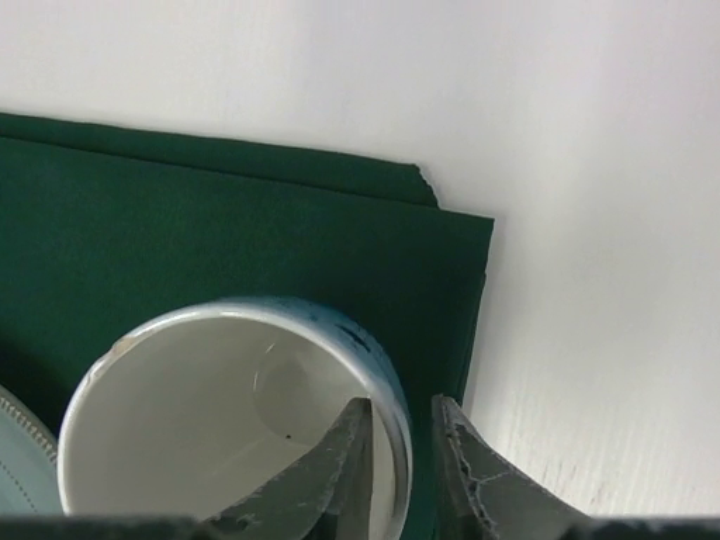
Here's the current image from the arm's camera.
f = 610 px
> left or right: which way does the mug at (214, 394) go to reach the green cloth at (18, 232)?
left
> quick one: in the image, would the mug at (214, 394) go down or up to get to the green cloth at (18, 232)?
up
